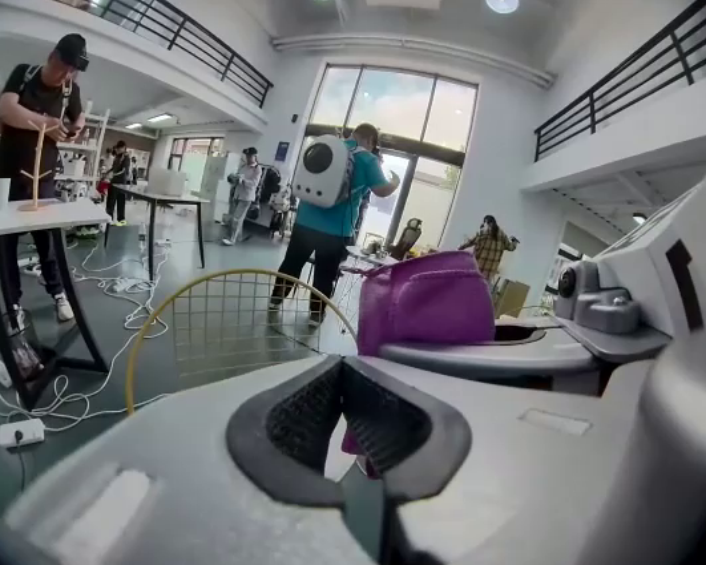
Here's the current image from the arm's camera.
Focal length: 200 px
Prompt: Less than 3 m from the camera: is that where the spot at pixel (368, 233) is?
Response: No.

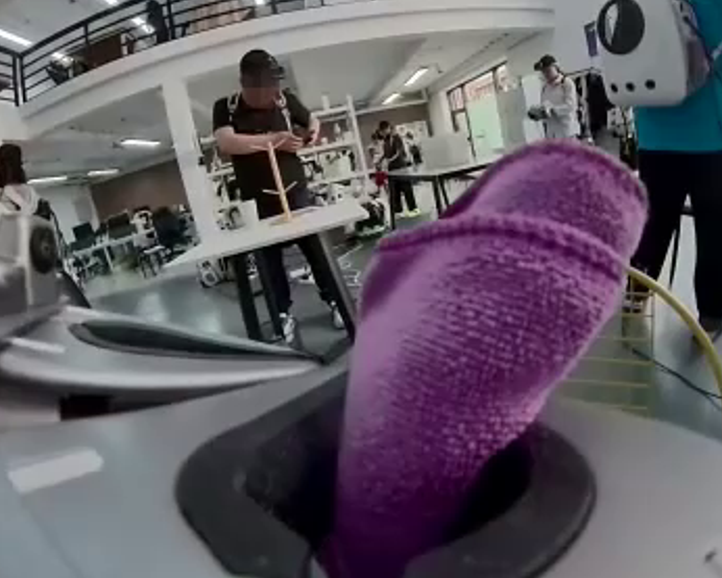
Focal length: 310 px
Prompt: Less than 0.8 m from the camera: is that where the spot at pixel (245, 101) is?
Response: No.

